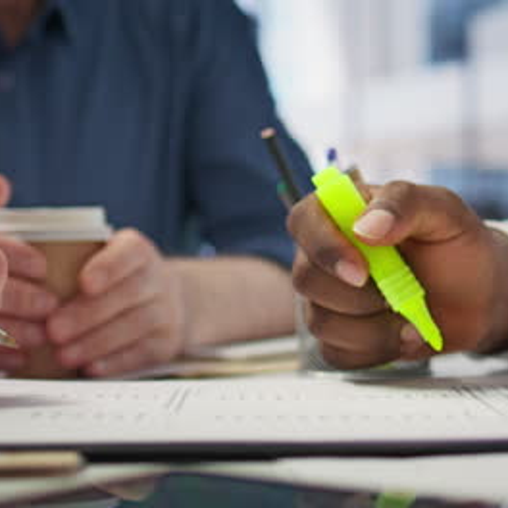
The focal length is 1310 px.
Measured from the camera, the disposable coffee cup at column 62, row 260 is 86.1 centimetres away.
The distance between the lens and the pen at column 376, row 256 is 76.3 centimetres.
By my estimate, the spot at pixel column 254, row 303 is 112.5 centimetres from the camera.
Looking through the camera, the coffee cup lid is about 85.1 centimetres away.
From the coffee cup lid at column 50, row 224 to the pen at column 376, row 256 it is 22.2 centimetres.
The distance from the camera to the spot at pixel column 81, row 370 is 88.3 centimetres.
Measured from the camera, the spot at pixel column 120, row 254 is 89.0 centimetres away.
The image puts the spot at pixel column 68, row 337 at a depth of 86.8 centimetres.
